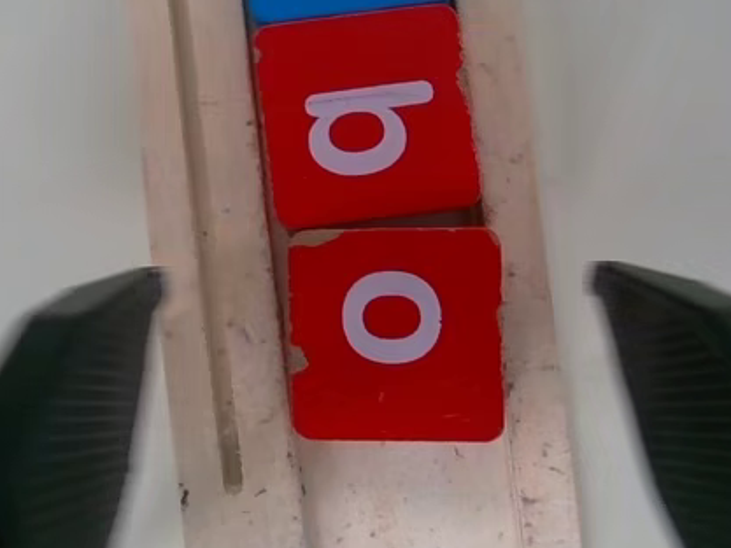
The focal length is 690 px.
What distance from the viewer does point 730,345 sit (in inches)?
2.79

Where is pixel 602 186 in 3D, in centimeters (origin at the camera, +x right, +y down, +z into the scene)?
(4.3, -1.6, 12.7)

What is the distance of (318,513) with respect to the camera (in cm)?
11.5

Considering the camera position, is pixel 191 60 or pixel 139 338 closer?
pixel 139 338

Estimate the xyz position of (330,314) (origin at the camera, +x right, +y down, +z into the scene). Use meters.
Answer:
(-0.005, 0.006, 0.103)

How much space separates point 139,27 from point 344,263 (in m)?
0.054

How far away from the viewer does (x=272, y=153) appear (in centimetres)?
10.6

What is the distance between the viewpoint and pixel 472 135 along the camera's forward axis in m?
0.107

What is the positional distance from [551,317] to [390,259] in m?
0.029

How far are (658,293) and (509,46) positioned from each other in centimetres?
4.9

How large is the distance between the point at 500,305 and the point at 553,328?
0.014 meters

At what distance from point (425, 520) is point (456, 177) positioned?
2.21 inches

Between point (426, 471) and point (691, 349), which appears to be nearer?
point (691, 349)

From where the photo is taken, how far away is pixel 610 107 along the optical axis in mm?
127

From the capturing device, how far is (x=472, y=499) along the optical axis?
0.379 ft

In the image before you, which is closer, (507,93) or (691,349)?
(691,349)

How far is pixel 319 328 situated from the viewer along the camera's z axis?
0.339 ft

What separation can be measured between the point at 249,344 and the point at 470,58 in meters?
0.058

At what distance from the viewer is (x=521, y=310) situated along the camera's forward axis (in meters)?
0.112

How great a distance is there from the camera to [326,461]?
0.376ft

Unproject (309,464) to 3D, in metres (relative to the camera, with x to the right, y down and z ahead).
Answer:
(-0.009, 0.031, 0.115)
